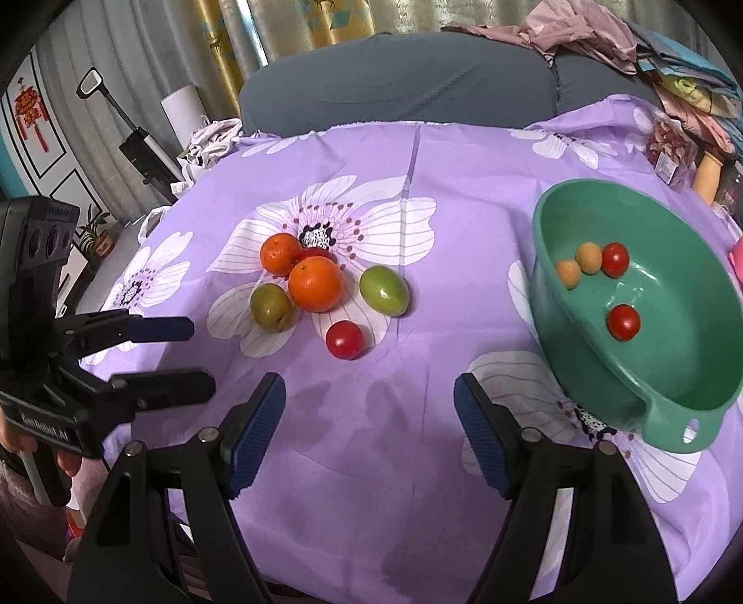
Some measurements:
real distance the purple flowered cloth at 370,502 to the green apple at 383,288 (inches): 6
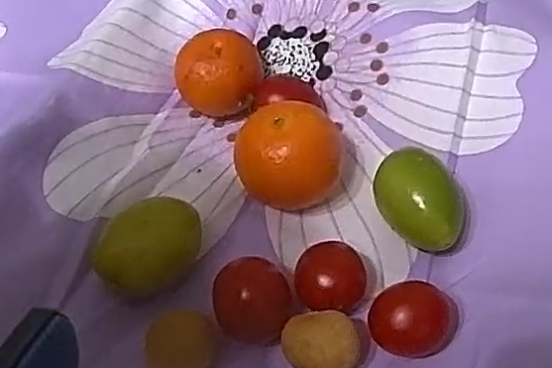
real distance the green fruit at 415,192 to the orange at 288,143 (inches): 2
